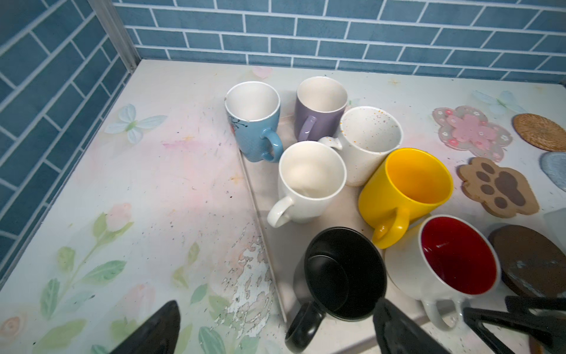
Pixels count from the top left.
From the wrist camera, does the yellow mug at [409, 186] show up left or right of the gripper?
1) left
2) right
2
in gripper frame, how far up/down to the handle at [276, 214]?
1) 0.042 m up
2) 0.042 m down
2
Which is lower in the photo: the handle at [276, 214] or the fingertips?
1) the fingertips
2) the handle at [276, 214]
1
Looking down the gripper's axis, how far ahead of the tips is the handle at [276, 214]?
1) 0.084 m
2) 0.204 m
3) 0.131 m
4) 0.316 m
3
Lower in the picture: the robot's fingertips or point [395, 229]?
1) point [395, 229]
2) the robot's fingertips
2
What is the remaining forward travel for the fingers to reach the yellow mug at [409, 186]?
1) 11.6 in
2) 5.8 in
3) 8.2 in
3
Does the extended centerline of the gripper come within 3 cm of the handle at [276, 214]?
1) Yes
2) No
2
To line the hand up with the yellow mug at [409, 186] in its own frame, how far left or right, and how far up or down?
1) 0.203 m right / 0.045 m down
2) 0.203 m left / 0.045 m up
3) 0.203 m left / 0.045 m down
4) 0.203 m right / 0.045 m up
1
